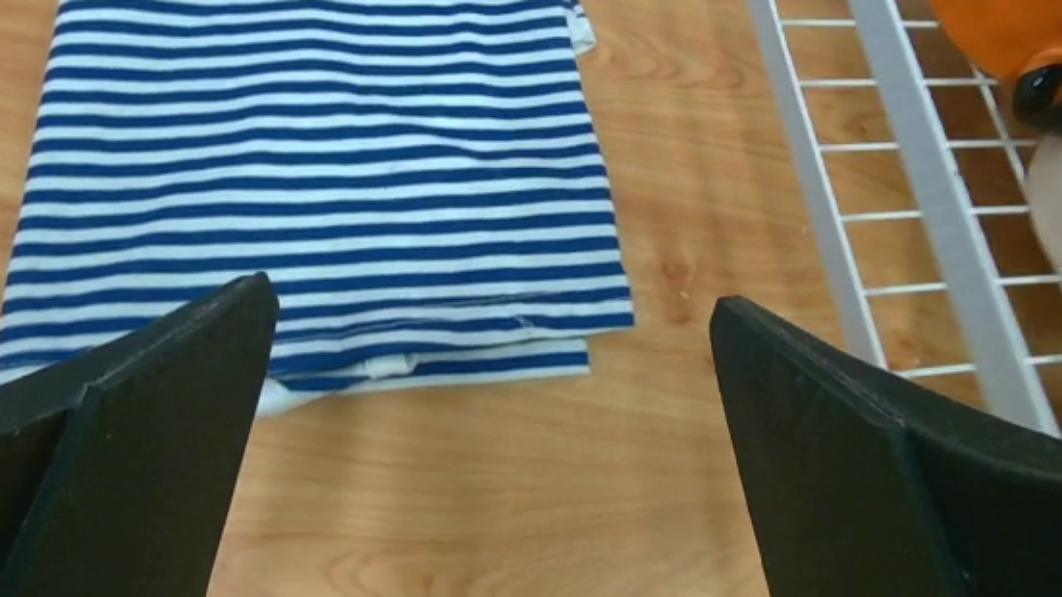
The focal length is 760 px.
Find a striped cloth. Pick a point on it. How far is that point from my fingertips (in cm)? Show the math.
Where the fingertips would meet: at (491, 306), depth ≈ 14.9 cm
Striped cloth: at (311, 52), depth ≈ 28.5 cm
Ahead = object depth − fingertip depth = 28.5 − 14.9 = 13.6 cm
Right of the fingertips ≈ -6.9 cm
Down from the fingertips ≈ -7.9 cm
Distance = √(ahead² + right² + down²) = √(13.6² + (-6.9)² + (-7.9)²) = 17.2 cm
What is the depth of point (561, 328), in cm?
25.7
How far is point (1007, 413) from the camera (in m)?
0.169
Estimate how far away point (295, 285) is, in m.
0.251
